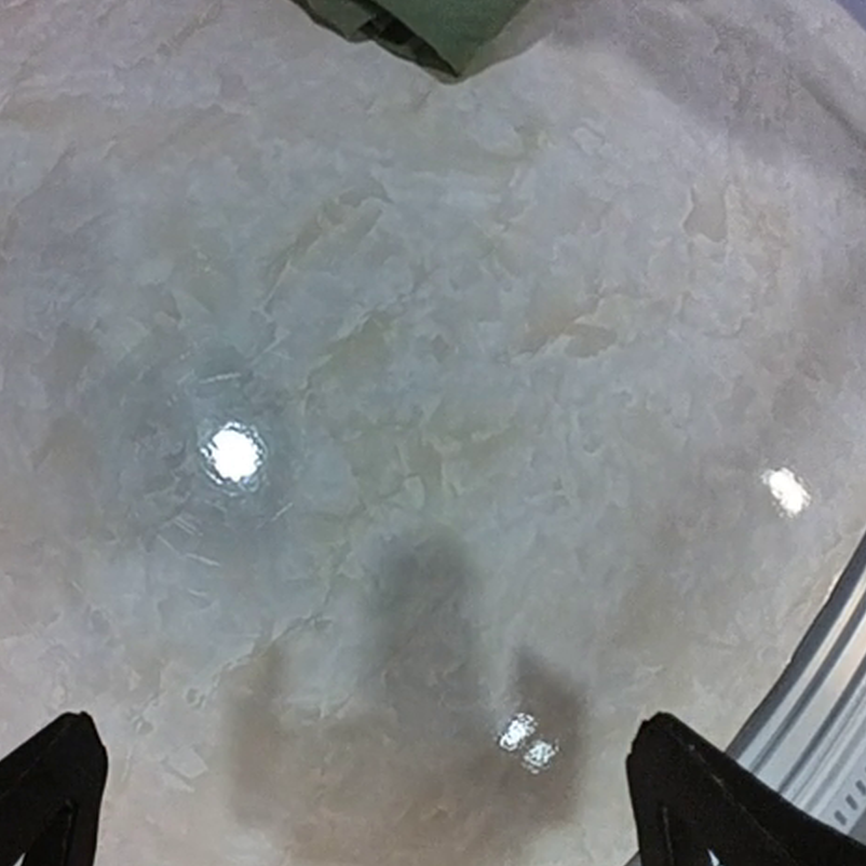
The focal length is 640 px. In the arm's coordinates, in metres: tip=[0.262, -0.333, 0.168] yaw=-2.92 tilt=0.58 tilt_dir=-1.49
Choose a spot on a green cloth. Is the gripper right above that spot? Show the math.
Green cloth: pixel (436, 32)
Spot straight below the gripper: (327, 615)
Gap right in the picture ≈ 0.048 m
Gap up in the picture ≈ 0.277 m
Picture right, in the arm's axes = (cos(yaw), sin(yaw)) = (cos(-2.92), sin(-2.92)) = (-0.976, -0.220)
Picture up, in the arm's axes = (-sin(yaw), cos(yaw)) = (0.220, -0.976)
Move = gap right × picture right + gap up × picture up = 0.048 × (-0.976, -0.220) + 0.277 × (0.220, -0.976) = (0.014, -0.281) m
Goal = tip + move = (0.262, -0.333) + (0.014, -0.281) = (0.276, -0.614) m
Distance to move = √(0.014² + (-0.281)²) = 0.281 m
Lined up (within 0.02 m)? 0.281 ≥ 0.02, so no
